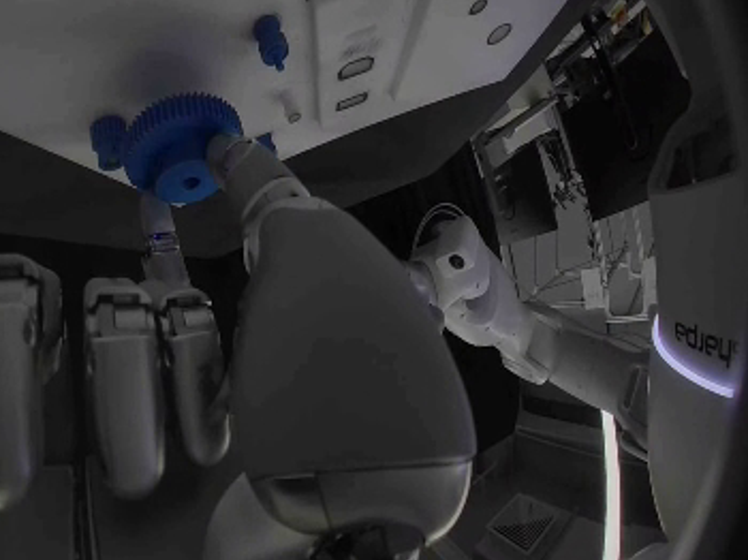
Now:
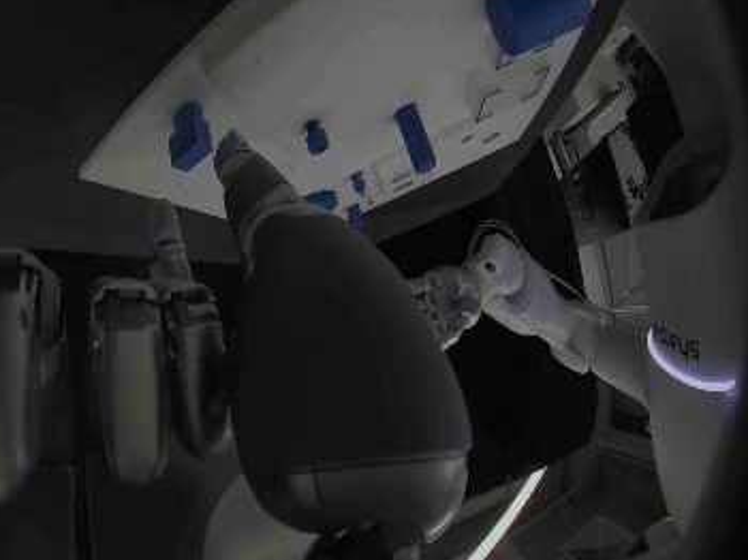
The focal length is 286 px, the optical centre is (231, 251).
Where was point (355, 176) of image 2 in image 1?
[263, 23]
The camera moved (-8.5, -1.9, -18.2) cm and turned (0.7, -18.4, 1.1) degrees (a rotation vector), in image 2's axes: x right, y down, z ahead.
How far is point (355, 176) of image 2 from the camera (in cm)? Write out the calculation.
In image 1: (263, 23)
Lens distortion: too large to triangulate
Estimated depth ≈ 28.9 cm
